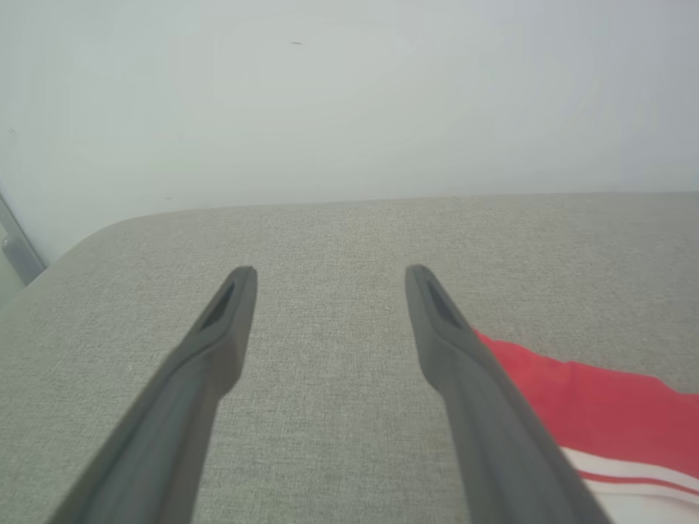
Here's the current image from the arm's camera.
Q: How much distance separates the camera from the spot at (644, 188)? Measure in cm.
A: approx. 61.3 centimetres
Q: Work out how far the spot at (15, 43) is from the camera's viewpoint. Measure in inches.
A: approx. 21.2 inches
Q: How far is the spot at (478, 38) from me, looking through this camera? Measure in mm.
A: approx. 502 millimetres
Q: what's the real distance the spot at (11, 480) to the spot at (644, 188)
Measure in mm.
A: approx. 841 millimetres
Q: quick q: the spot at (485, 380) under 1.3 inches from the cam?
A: no
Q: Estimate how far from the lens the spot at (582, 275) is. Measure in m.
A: approx. 0.297 metres
